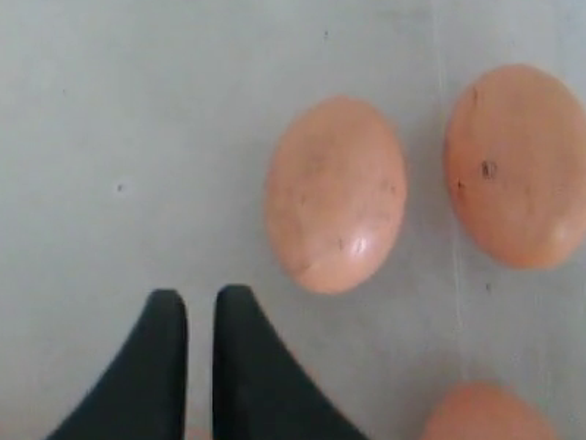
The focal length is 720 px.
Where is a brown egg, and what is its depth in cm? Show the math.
Pixel: (522, 162)
Edge pixels: (523, 66), (523, 267)
Apparent span = 267 - 66 = 201 px
Physical span: about 5.8 cm
Distance from the camera = focal length * physical span / apparent span = 720 * 5.8 / 201 = 20.8 cm
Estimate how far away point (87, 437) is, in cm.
7.5
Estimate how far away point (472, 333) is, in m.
0.24
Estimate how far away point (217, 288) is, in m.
0.26
